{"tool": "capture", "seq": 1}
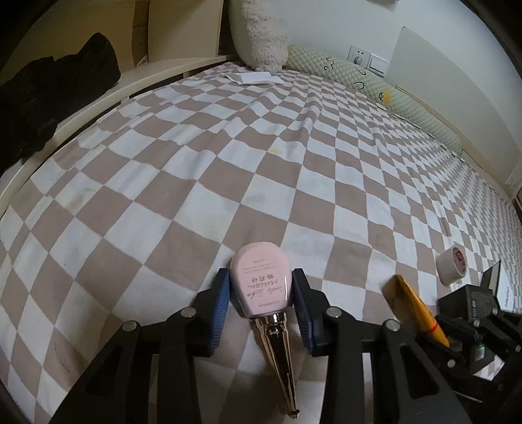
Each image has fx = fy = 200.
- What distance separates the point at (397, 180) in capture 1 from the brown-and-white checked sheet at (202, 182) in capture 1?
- They're about 271 mm apart.
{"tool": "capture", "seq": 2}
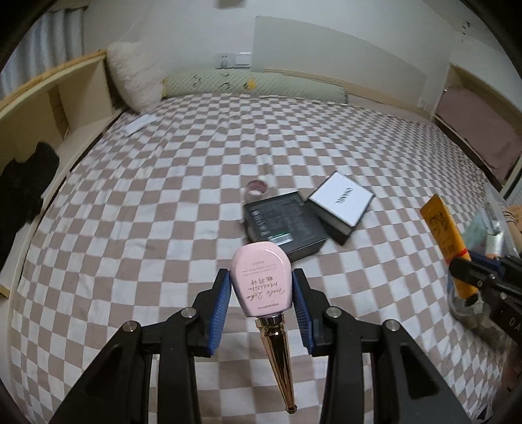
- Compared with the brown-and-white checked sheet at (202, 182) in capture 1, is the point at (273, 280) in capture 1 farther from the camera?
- no
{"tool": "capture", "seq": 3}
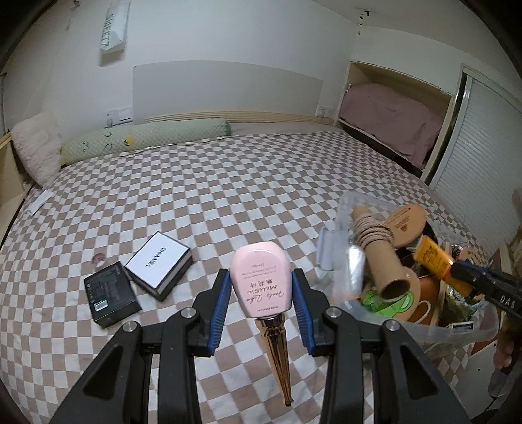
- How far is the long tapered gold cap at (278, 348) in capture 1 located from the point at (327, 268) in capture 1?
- My estimate is 69 mm.
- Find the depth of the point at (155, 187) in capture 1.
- It's roughly 143 mm from the lens.
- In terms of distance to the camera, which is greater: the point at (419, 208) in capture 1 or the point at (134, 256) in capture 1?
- The point at (419, 208) in capture 1, it's more distant.
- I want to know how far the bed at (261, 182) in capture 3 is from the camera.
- Its depth is about 672 mm.
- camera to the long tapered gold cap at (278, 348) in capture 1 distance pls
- Maybe 96 mm.
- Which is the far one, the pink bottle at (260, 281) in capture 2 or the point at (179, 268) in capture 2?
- The point at (179, 268) in capture 2.
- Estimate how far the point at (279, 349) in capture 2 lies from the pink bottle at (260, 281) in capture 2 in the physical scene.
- I get 43 mm.
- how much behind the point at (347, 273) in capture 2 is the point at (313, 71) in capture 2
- Approximately 495 mm.
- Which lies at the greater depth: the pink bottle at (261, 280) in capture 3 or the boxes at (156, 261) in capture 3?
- That's the boxes.
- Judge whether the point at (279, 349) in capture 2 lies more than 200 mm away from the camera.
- no
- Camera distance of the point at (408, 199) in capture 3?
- Roughly 755 mm from the viewpoint.
